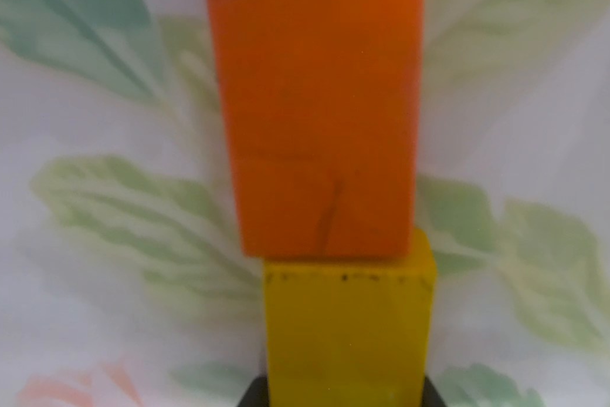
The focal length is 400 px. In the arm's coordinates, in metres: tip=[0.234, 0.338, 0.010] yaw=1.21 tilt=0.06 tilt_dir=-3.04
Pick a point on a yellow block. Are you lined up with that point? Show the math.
Yellow block: pixel (348, 347)
Spot straight below the gripper: (344, 382)
Offset right in the image ≈ 0.000 m
Offset up in the image ≈ 0.025 m
Image right, in the arm's axes = (cos(yaw), sin(yaw)) = (cos(1.21), sin(1.21)) = (0.353, 0.936)
Image up, in the arm's axes = (-sin(yaw), cos(yaw)) = (-0.936, 0.353)
Move = offset right × image right + offset up × image up = 0.000 × (0.353, 0.936) + 0.025 × (-0.936, 0.353) = (-0.023, 0.009) m
New position = tip + move = (0.234, 0.338) + (-0.023, 0.009) = (0.211, 0.347) m
Length of the move = √((-0.023)² + 0.009²) = 0.025 m
Lined up (within 0.02 m)? 0.025 ≥ 0.02, so no
